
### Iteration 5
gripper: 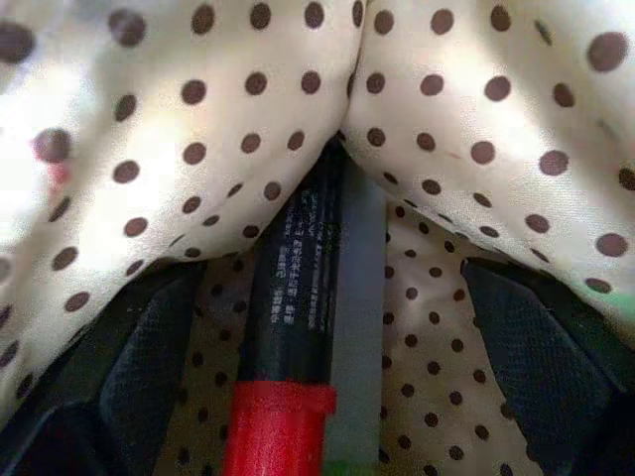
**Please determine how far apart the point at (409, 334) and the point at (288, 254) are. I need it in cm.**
4.5

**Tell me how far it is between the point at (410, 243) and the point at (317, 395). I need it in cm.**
5.2

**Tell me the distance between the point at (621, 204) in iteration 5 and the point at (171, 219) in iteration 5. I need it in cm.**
7.4


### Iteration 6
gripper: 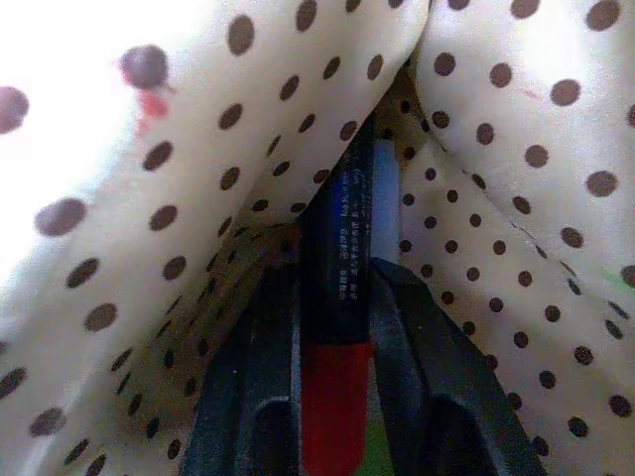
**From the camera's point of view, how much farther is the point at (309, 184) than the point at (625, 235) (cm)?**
2.8


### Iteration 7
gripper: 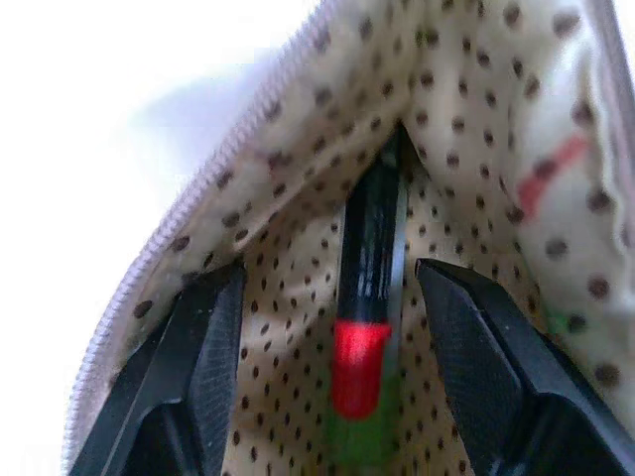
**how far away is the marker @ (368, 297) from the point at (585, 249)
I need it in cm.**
6.0

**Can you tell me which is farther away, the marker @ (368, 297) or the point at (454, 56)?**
marker @ (368, 297)

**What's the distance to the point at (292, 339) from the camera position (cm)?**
12.6

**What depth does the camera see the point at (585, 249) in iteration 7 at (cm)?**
6.4

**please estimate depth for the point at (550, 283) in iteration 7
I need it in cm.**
7.0

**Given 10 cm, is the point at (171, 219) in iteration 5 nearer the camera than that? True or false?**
true

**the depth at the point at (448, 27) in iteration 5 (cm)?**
6.5

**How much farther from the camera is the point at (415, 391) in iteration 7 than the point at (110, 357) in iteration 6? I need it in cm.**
6.1

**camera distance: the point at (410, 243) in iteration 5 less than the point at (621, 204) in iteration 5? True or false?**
false

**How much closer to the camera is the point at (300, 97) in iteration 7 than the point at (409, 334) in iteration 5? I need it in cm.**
4.6

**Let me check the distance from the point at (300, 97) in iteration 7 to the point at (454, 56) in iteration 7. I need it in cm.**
4.0

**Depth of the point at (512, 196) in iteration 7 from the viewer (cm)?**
7.4

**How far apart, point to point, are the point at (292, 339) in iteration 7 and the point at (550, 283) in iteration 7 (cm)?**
7.9

